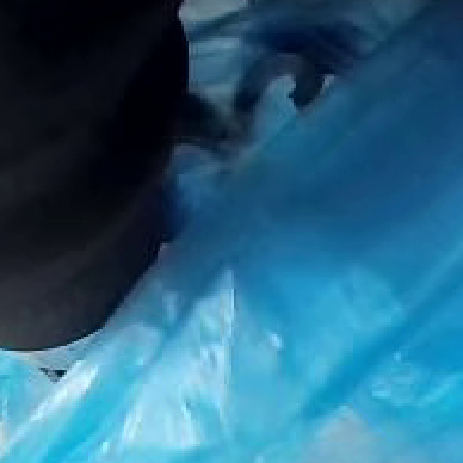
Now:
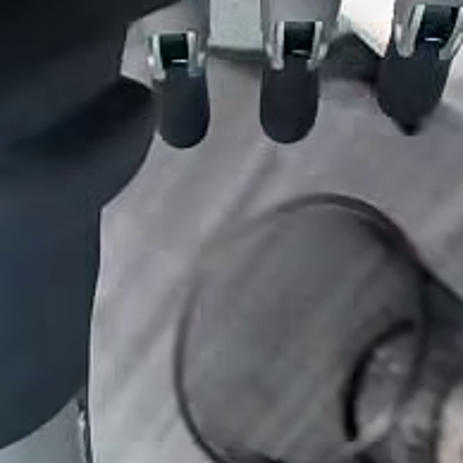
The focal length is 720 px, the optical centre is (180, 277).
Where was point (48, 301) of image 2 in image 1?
on the gripper
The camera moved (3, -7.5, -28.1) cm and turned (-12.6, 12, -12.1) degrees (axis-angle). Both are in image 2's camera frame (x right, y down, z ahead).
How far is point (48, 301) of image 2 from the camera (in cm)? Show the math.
Same point in image 1: it moves with the camera, so can't triangulate
Estimated depth ≈ 6.9 cm
